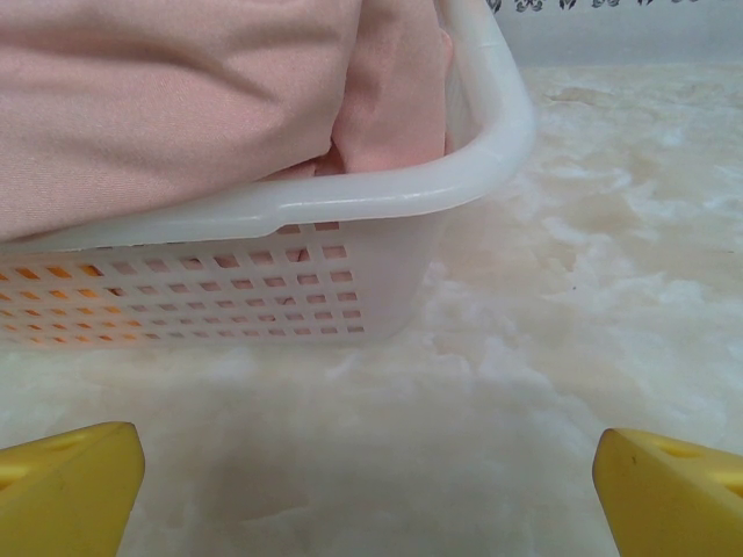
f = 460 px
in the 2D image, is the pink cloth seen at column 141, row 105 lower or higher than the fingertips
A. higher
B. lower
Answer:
A. higher
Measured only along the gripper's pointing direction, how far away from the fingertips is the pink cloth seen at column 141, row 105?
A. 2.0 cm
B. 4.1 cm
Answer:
A. 2.0 cm
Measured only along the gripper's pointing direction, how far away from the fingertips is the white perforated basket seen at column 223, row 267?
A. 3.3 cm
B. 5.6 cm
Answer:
B. 5.6 cm
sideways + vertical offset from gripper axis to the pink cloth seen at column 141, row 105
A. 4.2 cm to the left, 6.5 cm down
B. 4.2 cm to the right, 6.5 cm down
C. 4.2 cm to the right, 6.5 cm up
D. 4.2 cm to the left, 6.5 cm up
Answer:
D. 4.2 cm to the left, 6.5 cm up
